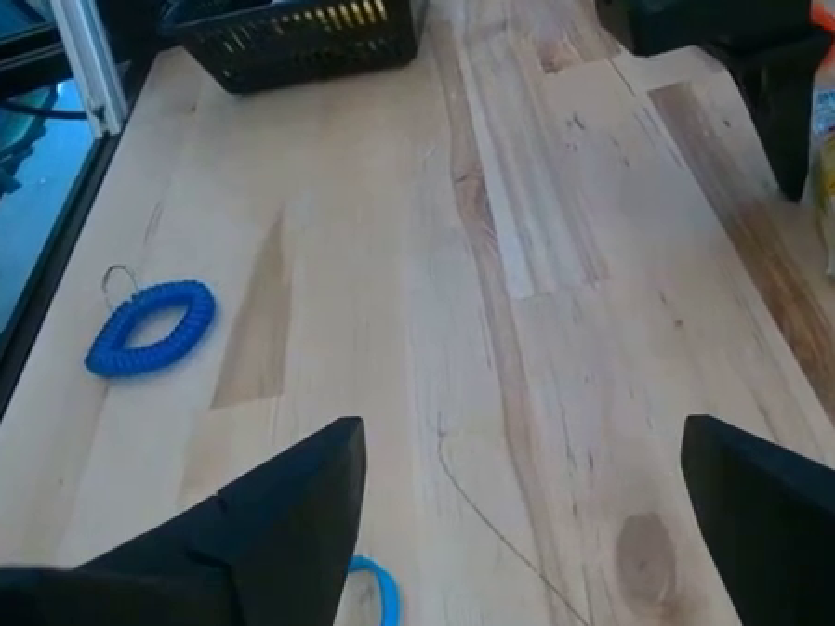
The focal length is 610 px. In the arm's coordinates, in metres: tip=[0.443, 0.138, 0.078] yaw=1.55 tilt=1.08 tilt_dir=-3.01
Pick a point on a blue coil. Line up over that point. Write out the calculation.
Blue coil: at (118, 361)
Where the gripper would land: (598, 579)
Gap right in the picture ≈ -0.187 m
Gap up in the picture ≈ 0.099 m
Picture right, in the arm's axes = (cos(yaw), sin(yaw)) = (cos(1.55), sin(1.55)) = (0.021, 1.000)
Picture up, in the arm's axes = (-sin(yaw), cos(yaw)) = (-1.000, 0.021)
Move = gap right · picture right + gap up · picture up = -0.187 · (0.021, 1.000) + 0.099 · (-1.000, 0.021) = (-0.103, -0.185) m
New position = tip + move = (0.443, 0.138) + (-0.103, -0.185) = (0.340, -0.047) m
Length of the move = √((-0.103)² + (-0.185)²) = 0.212 m
Already lined up (within 0.02 m)? 0.212 ≥ 0.02, so no
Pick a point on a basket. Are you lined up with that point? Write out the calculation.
Basket: at (266, 45)
Where the gripper would land: (598, 579)
Gap right in the picture ≈ -0.148 m
Gap up in the picture ≈ 0.302 m
Picture right, in the arm's axes = (cos(yaw), sin(yaw)) = (cos(1.55), sin(1.55)) = (0.021, 1.000)
Picture up, in the arm's axes = (-sin(yaw), cos(yaw)) = (-1.000, 0.021)
Move = gap right · picture right + gap up · picture up = -0.148 · (0.021, 1.000) + 0.302 · (-1.000, 0.021) = (-0.305, -0.142) m
New position = tip + move = (0.443, 0.138) + (-0.305, -0.142) = (0.138, -0.004) m
Length of the move = √((-0.305)² + (-0.142)²) = 0.336 m
Lined up (within 0.02 m)? 0.336 ≥ 0.02, so no
